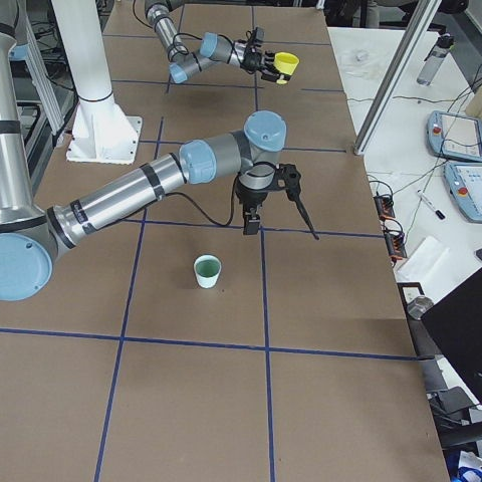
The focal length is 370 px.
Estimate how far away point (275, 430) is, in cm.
89.4
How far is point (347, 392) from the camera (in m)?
0.944
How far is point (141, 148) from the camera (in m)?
1.459
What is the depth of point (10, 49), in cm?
57.8
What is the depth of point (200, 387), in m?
0.953
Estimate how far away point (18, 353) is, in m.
1.002
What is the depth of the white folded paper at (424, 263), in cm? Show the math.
Real size ≈ 11.7 cm
Endpoints: (408, 257), (441, 269)
Size in the image = √((441 - 408)² + (269 - 257)²) = 35 px
Distance = focal length · real size / size in the image = 370 · 11.7 / 35 = 123.7 cm
